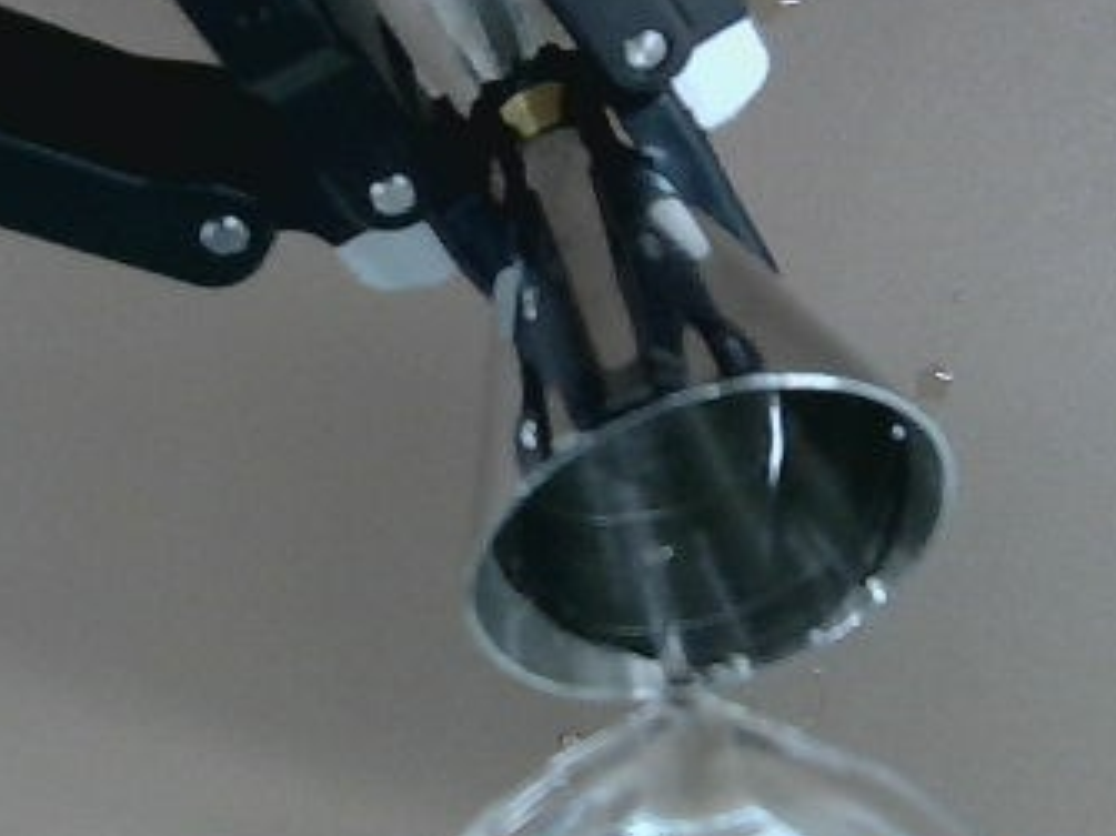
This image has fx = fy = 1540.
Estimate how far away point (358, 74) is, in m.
0.16
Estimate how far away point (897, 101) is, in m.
0.41
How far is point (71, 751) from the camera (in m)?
0.50
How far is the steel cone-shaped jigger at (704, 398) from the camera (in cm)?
14.5
